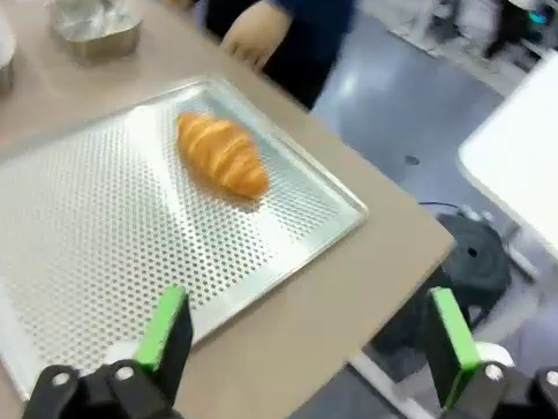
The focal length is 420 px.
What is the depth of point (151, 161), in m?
0.463
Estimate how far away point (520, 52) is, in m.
4.191
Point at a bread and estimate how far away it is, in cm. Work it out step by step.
Position in the image: (217, 147)
Edge pixels: (206, 176), (241, 127)
Apparent size = √((241 - 206)² + (176 - 127)²) = 60 px
Real size ≈ 6.9 cm
Distance = focal length · real size / apparent size = 420 · 6.9 / 60 = 48.3 cm
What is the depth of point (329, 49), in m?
0.790
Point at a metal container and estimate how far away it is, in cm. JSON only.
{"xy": [96, 25], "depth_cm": 64.1}
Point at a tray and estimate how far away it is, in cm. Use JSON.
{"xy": [76, 225], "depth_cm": 37.5}
